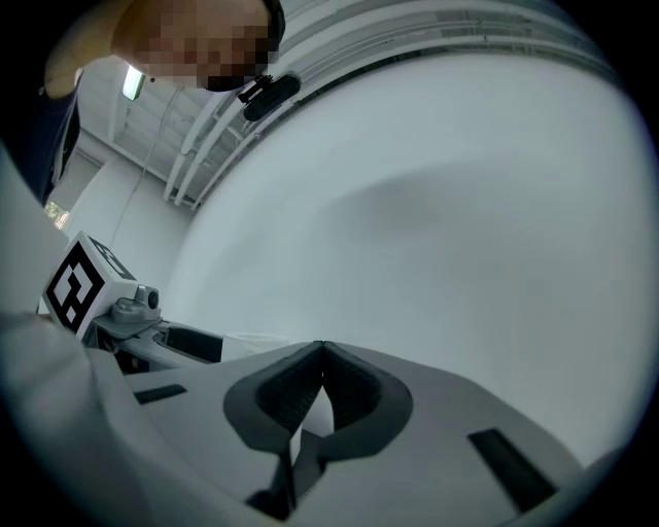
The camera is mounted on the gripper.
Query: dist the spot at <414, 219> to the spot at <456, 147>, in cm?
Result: 14.6 cm
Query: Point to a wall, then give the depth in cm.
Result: <442, 205>, 14.3 cm
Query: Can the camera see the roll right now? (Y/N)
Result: N
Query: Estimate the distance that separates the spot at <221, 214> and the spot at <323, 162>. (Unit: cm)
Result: 57.0 cm
